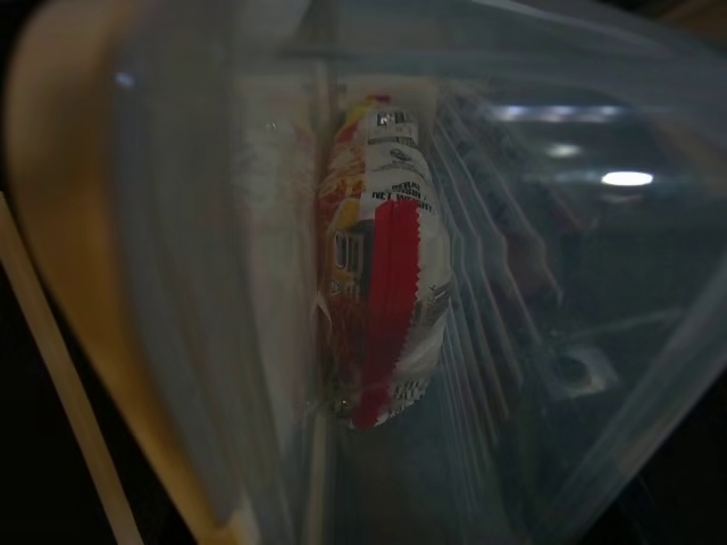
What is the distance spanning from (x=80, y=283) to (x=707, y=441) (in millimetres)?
158

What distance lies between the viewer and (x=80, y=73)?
0.421 ft

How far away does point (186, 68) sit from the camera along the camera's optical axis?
0.141 m

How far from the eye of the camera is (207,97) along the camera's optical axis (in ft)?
0.467

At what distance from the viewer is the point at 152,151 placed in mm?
128

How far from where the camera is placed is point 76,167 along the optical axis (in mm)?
124

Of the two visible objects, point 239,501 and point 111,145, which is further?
point 111,145

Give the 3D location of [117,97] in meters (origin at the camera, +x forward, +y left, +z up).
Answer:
(0.126, 0.068, 0.047)

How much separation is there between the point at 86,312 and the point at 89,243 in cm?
1.8

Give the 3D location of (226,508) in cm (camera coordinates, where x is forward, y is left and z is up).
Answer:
(7.2, 2.2, -3.8)

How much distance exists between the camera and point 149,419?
88 millimetres

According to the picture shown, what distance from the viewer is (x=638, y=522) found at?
0.201 feet

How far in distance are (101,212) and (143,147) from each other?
0.021 metres

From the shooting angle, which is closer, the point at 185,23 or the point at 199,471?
the point at 199,471

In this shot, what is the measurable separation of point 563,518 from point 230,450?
0.199ft

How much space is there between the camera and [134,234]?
0.397ft

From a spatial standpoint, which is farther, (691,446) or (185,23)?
(185,23)

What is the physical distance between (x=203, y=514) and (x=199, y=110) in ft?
0.373

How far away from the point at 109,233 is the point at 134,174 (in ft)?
0.056

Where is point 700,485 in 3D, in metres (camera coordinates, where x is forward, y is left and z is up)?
(0.089, -0.064, -0.042)

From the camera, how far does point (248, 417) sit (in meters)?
0.100
